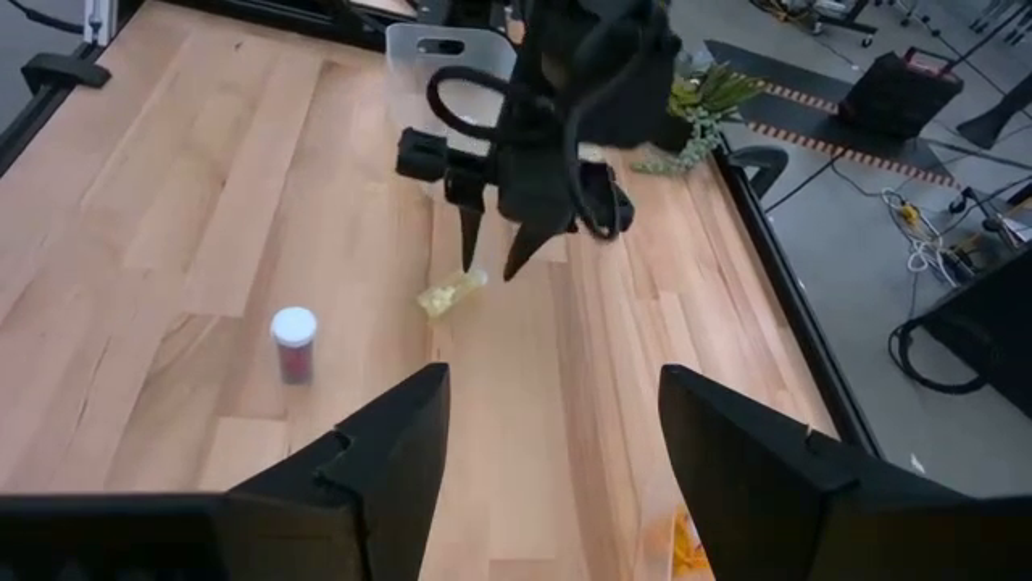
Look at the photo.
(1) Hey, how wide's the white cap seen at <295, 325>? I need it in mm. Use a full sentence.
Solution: The breadth of the white cap seen at <295, 325> is about 27 millimeters.
